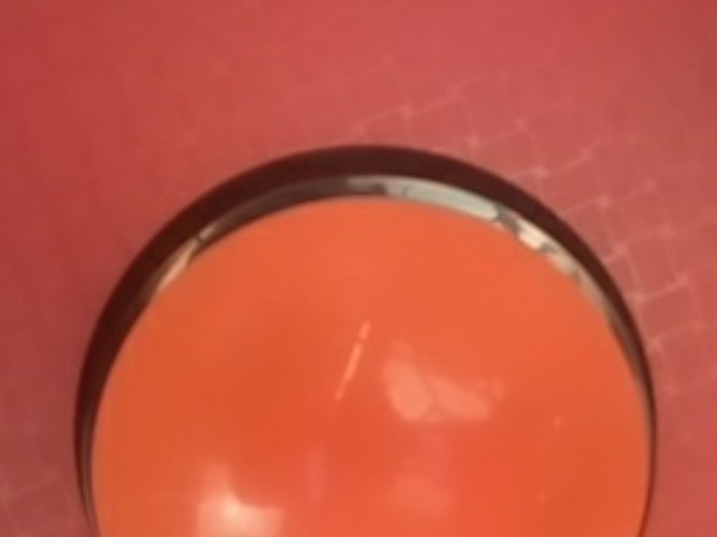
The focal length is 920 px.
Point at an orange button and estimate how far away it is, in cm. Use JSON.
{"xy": [368, 435], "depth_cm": 11.2}
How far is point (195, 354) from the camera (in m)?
0.110
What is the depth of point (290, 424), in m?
0.111
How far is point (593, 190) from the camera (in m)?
0.149
